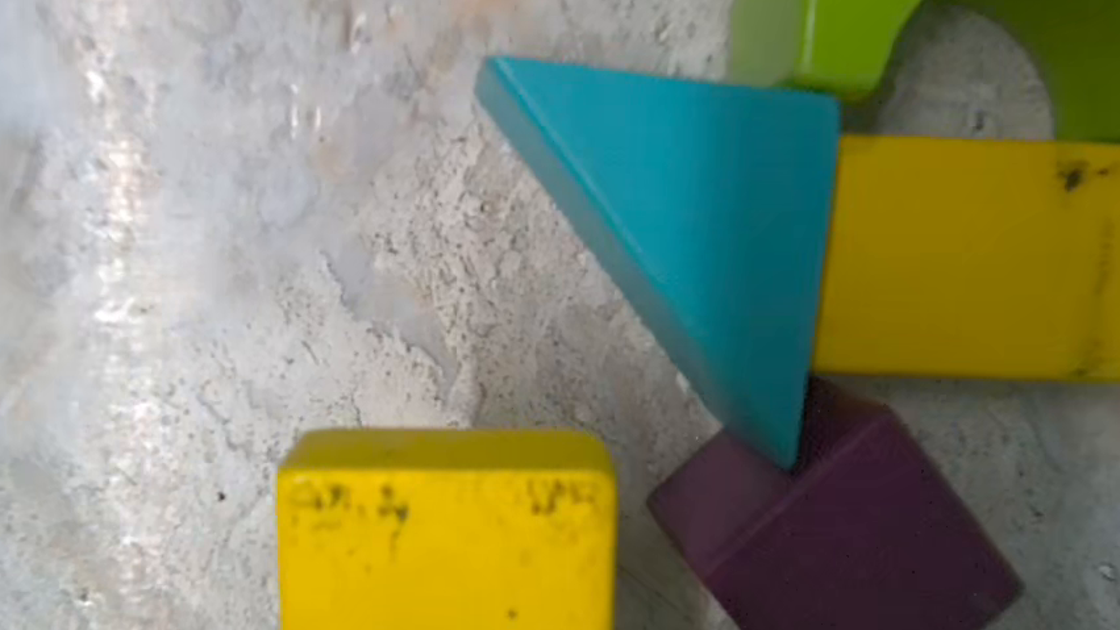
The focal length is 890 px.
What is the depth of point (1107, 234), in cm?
12.1
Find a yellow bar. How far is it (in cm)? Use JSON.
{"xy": [445, 541], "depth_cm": 8.1}
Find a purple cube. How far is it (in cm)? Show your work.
Location: (849, 562)
Opposite edges: (738, 624), (933, 467)
Span in pixels = √((933 − 738)² + (624 − 467)²) = 250 px
Physical span ≈ 3.0 cm
Depth = focal length × physical span / span in pixels = 890 × 3.0 / 250 = 10.7 cm
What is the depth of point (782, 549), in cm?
11.0
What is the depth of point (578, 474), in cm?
8.1
